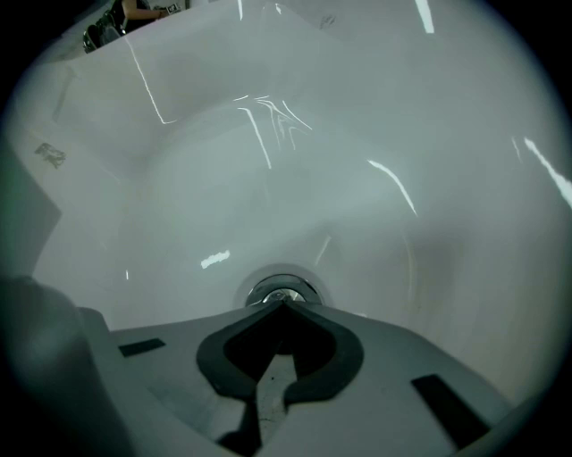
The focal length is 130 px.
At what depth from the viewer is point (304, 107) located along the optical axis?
24.5 centimetres

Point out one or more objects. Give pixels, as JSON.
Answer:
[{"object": "drain stopper", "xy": [280, 291]}]

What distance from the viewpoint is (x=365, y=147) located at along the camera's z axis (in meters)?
0.217

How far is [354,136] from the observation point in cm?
22.2

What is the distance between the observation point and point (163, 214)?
0.725 ft

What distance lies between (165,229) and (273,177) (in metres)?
0.236

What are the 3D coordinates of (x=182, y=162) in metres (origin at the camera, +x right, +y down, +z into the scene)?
(-0.240, -0.158, 0.250)

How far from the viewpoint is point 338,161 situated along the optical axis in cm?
21.9

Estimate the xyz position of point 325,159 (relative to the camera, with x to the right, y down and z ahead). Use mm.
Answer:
(71, -129, 222)

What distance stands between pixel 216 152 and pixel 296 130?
0.173m

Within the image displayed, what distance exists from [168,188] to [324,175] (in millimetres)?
325

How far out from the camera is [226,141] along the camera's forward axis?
0.250 metres

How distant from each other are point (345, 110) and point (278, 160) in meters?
0.208

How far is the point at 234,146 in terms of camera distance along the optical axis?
0.246m

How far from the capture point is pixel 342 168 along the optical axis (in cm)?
21.7
